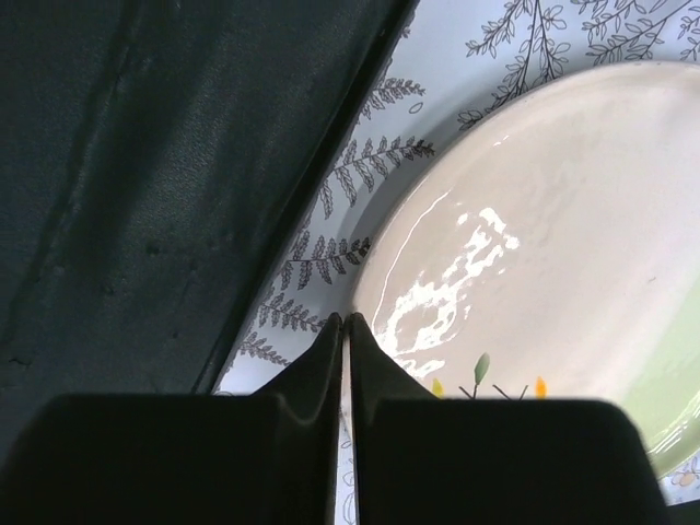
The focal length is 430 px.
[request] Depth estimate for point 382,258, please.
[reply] approximately 5.8 in
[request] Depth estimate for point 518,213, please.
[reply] approximately 6.0 in
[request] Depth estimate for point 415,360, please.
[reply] approximately 6.5 in
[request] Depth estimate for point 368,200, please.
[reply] approximately 5.9 in
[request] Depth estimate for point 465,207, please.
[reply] approximately 5.8 in
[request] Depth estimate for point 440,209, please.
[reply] approximately 5.8 in
